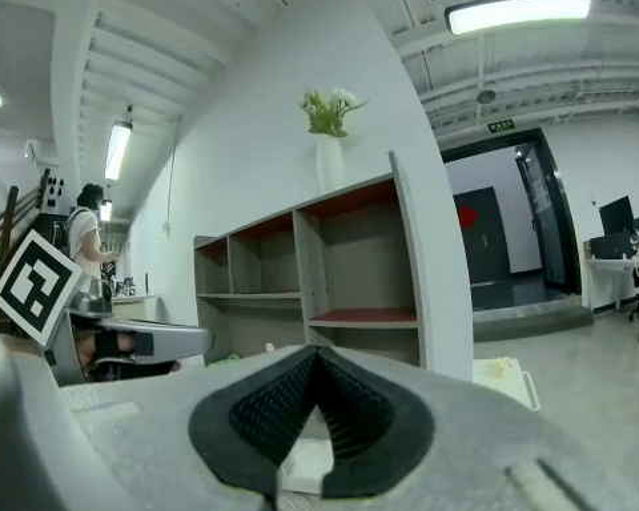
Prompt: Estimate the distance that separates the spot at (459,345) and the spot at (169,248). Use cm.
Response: Approximately 189 cm.

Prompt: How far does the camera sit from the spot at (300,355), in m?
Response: Approximately 0.10 m.

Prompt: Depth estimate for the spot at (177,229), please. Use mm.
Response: Approximately 1323 mm.

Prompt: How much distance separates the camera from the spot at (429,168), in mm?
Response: Approximately 415 mm.

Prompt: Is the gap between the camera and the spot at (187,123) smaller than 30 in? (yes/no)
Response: No.

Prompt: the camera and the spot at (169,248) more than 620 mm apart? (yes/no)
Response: Yes.

